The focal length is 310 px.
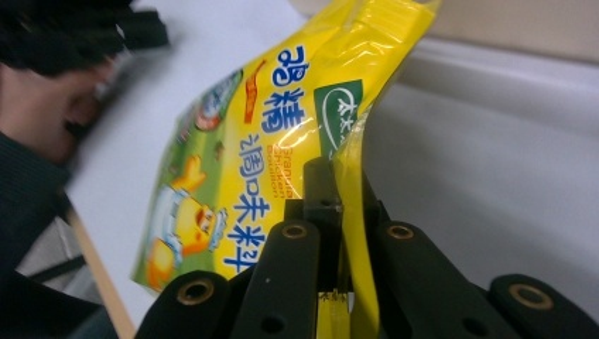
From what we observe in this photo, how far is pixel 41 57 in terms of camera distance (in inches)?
9.83

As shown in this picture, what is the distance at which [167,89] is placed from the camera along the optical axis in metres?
0.310

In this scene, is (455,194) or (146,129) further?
(146,129)

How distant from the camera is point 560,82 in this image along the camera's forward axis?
5.45 inches

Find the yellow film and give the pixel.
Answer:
[283, 161]

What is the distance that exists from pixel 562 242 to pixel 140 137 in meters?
0.318

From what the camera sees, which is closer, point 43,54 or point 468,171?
point 468,171

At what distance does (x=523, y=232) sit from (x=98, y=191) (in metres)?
0.333

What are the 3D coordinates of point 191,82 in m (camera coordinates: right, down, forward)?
(-0.103, -0.084, 0.294)

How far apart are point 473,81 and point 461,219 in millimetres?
74

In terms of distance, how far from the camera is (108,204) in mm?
280

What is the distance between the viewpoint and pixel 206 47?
306 mm

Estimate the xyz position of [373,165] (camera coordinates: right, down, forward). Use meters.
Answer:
(0.042, -0.002, 0.170)

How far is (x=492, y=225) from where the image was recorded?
13.1 centimetres

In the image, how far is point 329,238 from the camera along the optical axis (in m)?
0.082

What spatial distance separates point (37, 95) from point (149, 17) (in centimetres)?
12.1

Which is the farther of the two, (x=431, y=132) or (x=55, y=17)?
(x=55, y=17)

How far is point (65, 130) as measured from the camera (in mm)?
301
